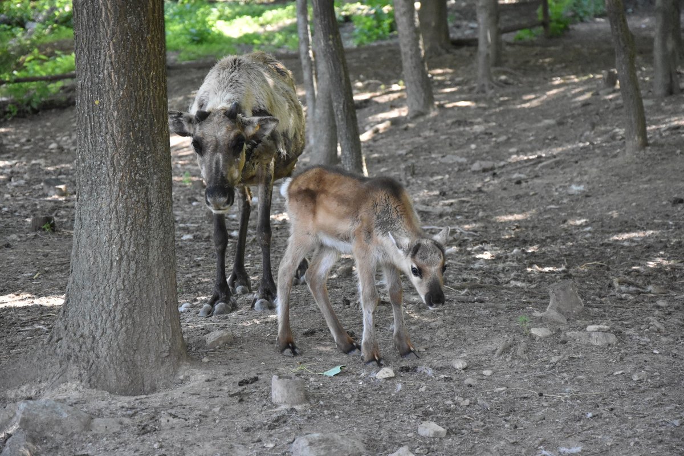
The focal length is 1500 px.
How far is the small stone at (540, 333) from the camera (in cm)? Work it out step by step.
Opposite edges: (530, 332), (553, 332)
Real size: about 18.2 cm
Apparent size = 553 - 530 = 23 px
Distance = focal length * real size / apparent size = 1500 * 18.2 / 23 = 1187.0 cm
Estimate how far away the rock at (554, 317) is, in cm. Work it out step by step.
Opposite edges: (541, 314), (567, 320)
Real size: about 21.9 cm
Apparent size = sqrt((567 - 541)^2 + (320 - 314)^2) = 27 px
Distance = focal length * real size / apparent size = 1500 * 21.9 / 27 = 1216.7 cm
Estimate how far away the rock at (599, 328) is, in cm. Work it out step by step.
Opposite edges: (586, 328), (610, 328)
Real size: about 19.4 cm
Apparent size = 610 - 586 = 24 px
Distance = focal length * real size / apparent size = 1500 * 19.4 / 24 = 1212.5 cm
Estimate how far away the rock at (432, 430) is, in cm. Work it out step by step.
Opposite edges: (417, 428), (446, 431)
Real size: about 17.7 cm
Apparent size = sqrt((446 - 417)^2 + (431 - 428)^2) = 29 px
Distance = focal length * real size / apparent size = 1500 * 17.7 / 29 = 915.5 cm
